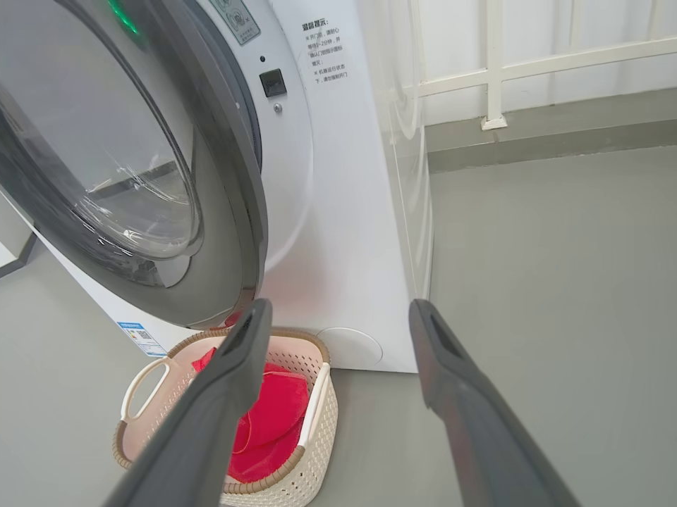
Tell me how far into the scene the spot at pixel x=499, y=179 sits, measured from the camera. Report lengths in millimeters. 1065 mm
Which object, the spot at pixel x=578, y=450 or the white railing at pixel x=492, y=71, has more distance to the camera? The white railing at pixel x=492, y=71
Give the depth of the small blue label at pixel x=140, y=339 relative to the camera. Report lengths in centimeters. 71.4 cm
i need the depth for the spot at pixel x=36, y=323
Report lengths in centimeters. 110.9 cm
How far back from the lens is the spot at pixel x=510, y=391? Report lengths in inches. 20.5 in
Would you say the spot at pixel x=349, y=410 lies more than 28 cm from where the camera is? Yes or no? Yes
